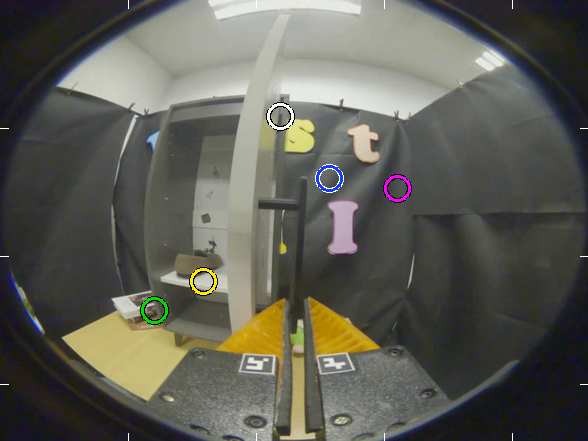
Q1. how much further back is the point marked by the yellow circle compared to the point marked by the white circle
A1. 3.2 in

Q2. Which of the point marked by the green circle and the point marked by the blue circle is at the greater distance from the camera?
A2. the point marked by the blue circle

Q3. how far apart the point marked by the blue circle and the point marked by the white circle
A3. 23.7 in

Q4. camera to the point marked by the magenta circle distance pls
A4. 40.4 in

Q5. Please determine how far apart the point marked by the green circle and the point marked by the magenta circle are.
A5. 56.8 in

